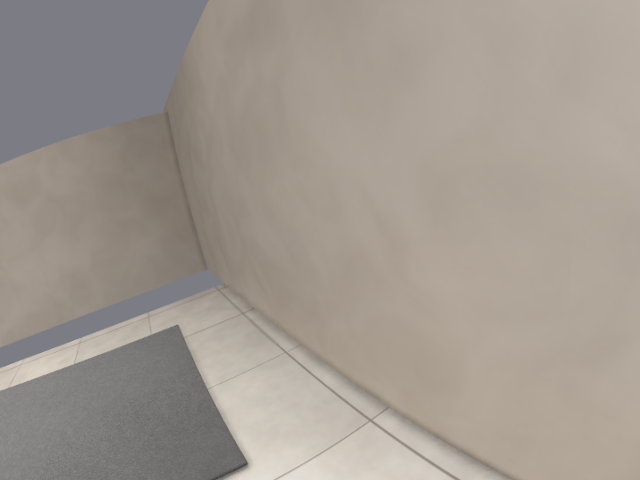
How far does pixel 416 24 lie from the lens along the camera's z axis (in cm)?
45.9

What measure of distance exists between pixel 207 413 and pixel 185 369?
15.28 inches

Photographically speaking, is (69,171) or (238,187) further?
(69,171)

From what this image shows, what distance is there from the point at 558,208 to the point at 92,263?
318.3cm

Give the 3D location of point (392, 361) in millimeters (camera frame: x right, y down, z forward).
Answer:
(207, 348, 859)

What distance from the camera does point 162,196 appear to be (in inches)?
107.58

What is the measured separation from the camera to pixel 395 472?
2.294ft

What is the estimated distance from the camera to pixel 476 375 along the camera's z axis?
1.968 ft

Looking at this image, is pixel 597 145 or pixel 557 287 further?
pixel 557 287

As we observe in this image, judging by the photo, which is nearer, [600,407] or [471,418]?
[600,407]

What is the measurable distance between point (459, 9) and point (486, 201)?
1.053ft

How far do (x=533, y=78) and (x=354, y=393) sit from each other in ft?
3.537

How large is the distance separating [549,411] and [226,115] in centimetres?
153.9

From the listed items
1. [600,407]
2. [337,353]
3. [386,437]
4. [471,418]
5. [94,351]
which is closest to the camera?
[600,407]

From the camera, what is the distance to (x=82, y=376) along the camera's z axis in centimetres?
136.4

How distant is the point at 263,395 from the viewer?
1.143 m

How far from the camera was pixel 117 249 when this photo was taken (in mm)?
2546

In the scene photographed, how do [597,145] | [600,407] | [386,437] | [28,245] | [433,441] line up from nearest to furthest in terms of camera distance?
[597,145] → [600,407] → [433,441] → [386,437] → [28,245]

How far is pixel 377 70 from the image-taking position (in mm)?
576

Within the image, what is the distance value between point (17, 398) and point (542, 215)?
8.028 ft

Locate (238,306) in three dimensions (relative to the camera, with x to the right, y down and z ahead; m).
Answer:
(-0.537, 0.438, 2.039)

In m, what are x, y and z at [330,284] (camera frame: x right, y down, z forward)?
(0.034, 0.142, 1.021)

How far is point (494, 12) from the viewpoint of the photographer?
1.115 feet
